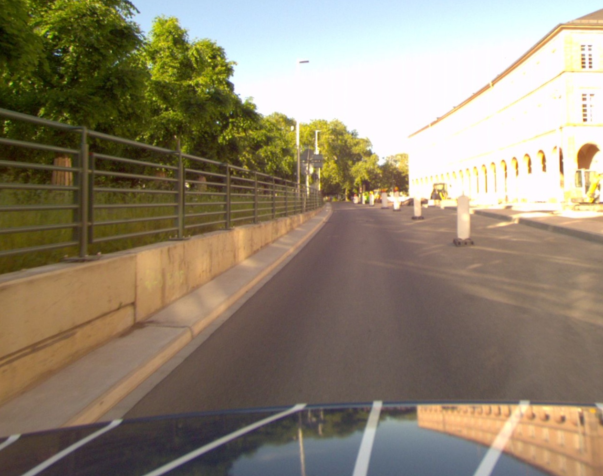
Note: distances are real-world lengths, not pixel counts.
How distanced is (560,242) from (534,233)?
72.4 inches

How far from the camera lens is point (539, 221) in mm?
13546

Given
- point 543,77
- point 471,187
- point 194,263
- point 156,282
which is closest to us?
point 156,282

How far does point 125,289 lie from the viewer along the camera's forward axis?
4.83 meters

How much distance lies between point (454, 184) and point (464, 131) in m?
9.39

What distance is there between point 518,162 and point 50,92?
4522 centimetres

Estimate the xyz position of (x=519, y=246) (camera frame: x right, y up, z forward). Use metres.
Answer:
(5.28, -0.25, 9.78)

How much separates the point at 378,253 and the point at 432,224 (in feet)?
23.0

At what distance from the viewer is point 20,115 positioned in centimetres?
1562

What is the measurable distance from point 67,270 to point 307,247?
7532mm

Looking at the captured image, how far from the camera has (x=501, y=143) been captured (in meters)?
43.4

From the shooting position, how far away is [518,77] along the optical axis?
37.7 meters

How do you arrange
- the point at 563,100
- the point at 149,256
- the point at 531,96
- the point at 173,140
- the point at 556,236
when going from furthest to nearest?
the point at 531,96, the point at 563,100, the point at 173,140, the point at 556,236, the point at 149,256

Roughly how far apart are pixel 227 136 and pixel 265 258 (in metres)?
21.1

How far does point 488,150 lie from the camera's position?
47.4 meters

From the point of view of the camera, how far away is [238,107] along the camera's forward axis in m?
27.5

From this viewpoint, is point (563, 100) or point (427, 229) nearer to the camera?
point (427, 229)

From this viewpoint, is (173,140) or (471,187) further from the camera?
(471,187)

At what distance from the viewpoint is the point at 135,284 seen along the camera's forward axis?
500 cm

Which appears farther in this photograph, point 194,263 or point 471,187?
point 471,187

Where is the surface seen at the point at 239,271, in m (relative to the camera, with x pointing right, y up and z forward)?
(-1.03, -0.56, 8.37)

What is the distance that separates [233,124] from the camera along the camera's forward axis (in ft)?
93.3

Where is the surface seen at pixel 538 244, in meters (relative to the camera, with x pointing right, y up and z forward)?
(5.85, -0.20, 9.89)
